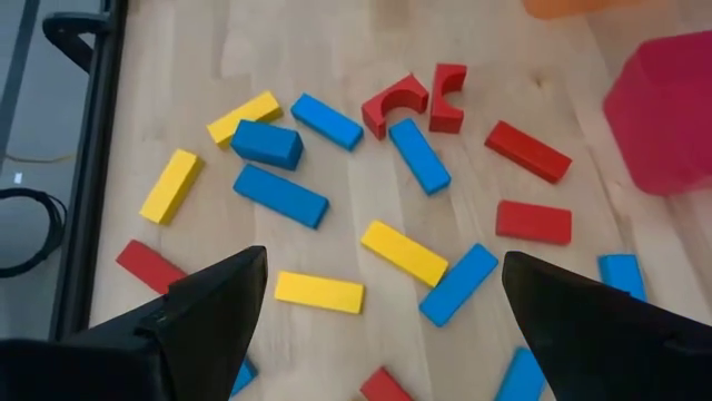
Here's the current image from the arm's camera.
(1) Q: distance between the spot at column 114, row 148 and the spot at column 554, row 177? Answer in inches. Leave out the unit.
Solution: 17.8
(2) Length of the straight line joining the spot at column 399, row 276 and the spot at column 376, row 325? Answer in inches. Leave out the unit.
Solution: 1.9
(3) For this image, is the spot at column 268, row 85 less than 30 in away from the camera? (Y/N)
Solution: Y.
